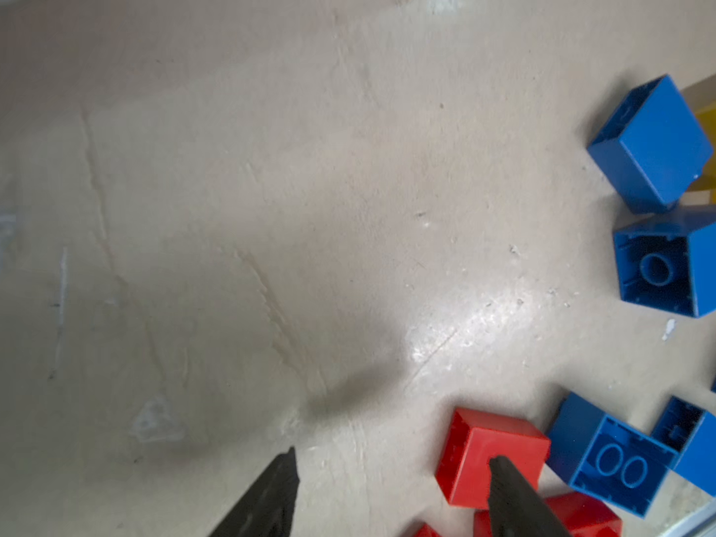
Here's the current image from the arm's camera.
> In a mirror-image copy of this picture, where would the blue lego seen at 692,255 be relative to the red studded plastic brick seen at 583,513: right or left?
left
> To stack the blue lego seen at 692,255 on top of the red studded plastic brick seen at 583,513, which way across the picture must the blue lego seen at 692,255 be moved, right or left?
left
